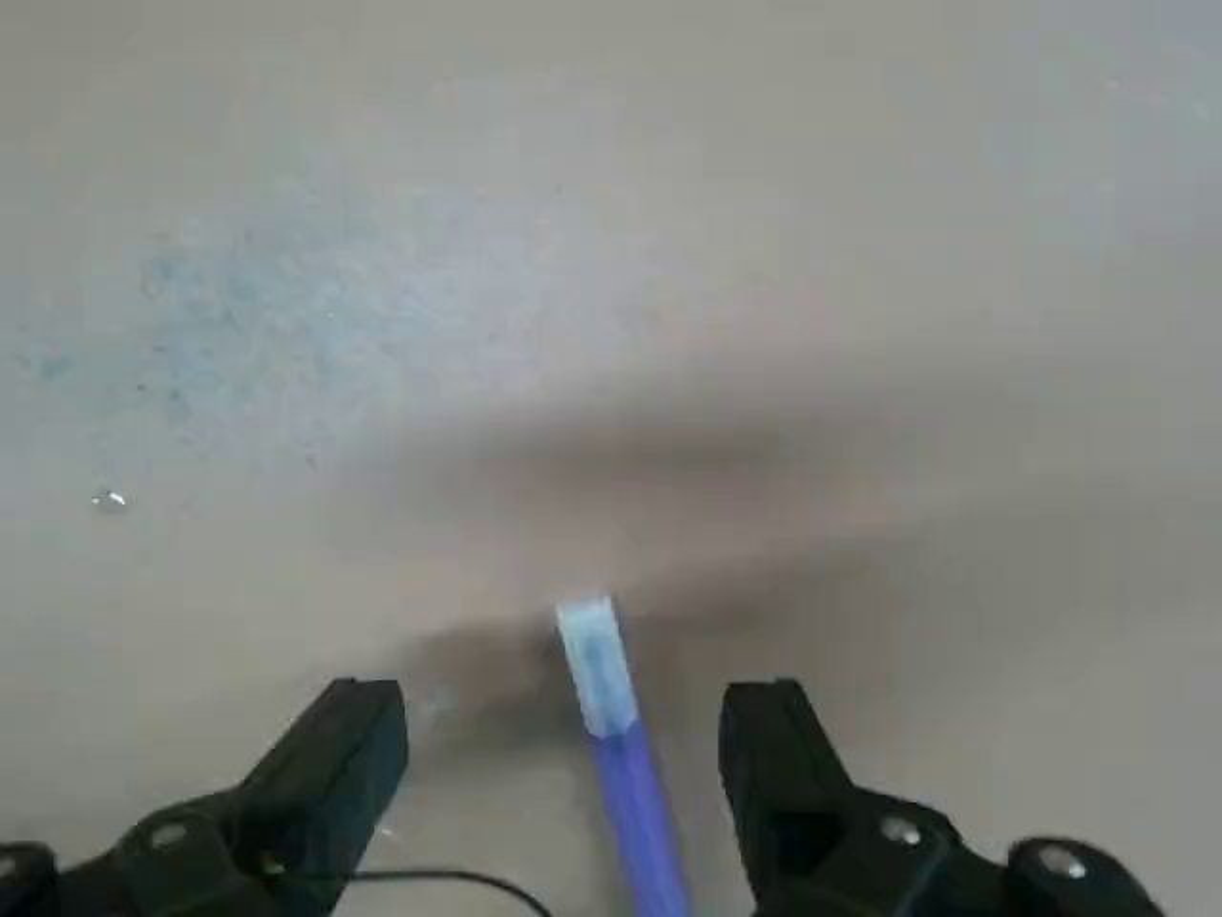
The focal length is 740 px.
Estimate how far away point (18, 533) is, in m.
0.197
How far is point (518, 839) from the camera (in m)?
0.213
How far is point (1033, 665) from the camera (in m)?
0.212
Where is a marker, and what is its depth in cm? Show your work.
Pixel: (627, 774)
Edge pixels: (596, 768), (651, 753)
Apparent size = √((651 − 596)² + (768 − 753)²) = 57 px
Physical size ≈ 1.6 cm
Depth = focal length × physical size ÷ apparent size = 740 × 1.6 ÷ 57 = 20.8 cm
